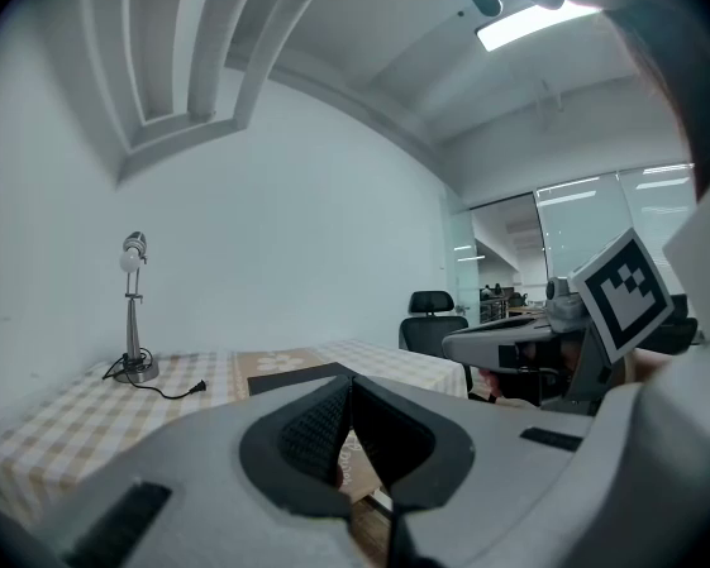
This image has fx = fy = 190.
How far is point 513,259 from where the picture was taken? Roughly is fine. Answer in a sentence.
It's about 4274 mm away.
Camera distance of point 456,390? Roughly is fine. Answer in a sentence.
Point 456,390 sits about 590 mm away.
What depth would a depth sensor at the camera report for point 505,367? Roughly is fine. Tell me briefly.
Somewhere near 122 mm.
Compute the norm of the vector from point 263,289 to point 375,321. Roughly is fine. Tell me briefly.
Looks like 711 mm.
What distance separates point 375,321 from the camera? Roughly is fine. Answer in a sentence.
I'd estimate 1210 mm.
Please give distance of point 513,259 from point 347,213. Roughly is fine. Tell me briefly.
About 5309 mm apart.
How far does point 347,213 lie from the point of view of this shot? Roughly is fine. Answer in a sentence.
Its depth is about 1132 mm.
